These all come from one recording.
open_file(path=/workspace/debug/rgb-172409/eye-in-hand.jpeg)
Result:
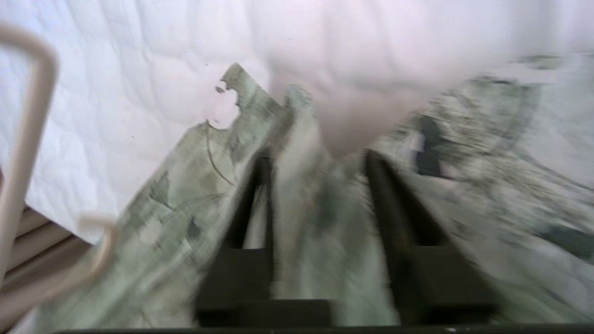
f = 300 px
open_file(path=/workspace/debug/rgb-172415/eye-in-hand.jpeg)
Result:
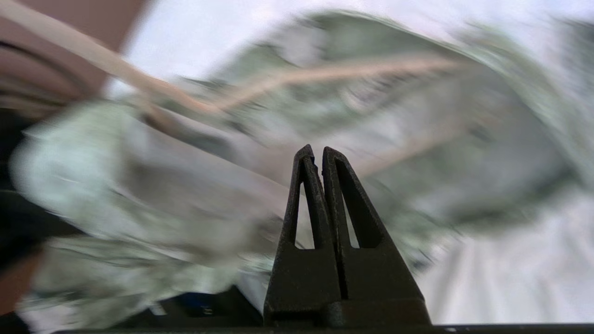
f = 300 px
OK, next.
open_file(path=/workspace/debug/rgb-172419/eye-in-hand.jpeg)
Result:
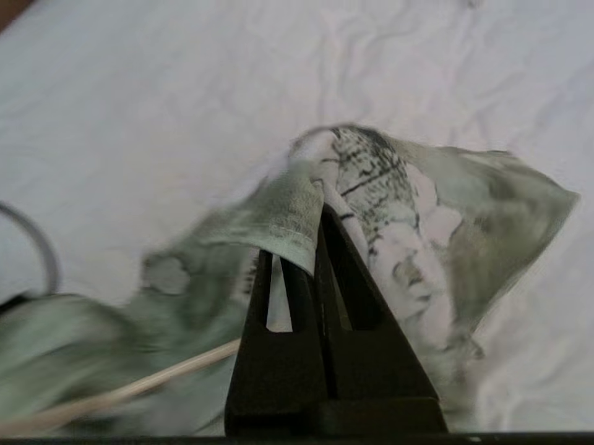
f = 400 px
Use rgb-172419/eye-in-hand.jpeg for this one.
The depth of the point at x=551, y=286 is 18.0 inches.
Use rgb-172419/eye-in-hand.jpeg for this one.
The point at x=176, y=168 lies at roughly 23.9 inches from the camera.
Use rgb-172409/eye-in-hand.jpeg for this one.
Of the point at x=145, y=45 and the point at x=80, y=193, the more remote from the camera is the point at x=80, y=193.
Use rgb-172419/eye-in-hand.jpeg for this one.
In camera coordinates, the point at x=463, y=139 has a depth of 22.0 inches.
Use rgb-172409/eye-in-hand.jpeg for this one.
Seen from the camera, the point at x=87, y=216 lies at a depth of 22.2 inches.
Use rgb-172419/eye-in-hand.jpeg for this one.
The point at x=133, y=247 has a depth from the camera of 22.6 inches.
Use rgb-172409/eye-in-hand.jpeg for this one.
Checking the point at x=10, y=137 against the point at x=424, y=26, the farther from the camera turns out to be the point at x=10, y=137.
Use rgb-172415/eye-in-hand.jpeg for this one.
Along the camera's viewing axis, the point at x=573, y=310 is 13.3 inches out.
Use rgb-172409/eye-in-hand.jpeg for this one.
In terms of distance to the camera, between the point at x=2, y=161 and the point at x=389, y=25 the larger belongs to the point at x=2, y=161.
